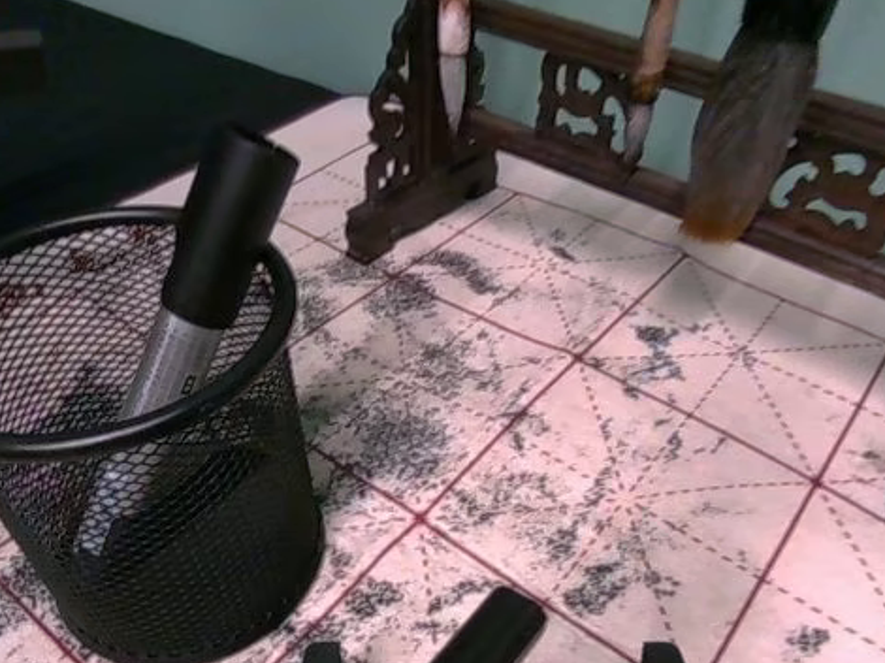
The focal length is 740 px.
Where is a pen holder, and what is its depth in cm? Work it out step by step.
Position in the image: (170, 590)
Opposite edges: (12, 238), (300, 598)
Size in the image = √((300 − 12)² + (598 − 238)²) = 461 px
True size ≈ 12.7 cm
Distance = focal length × true size / size in the image = 740 × 12.7 / 461 = 20.4 cm
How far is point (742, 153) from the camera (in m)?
0.23
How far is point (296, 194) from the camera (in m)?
0.40
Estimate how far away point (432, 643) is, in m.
0.22
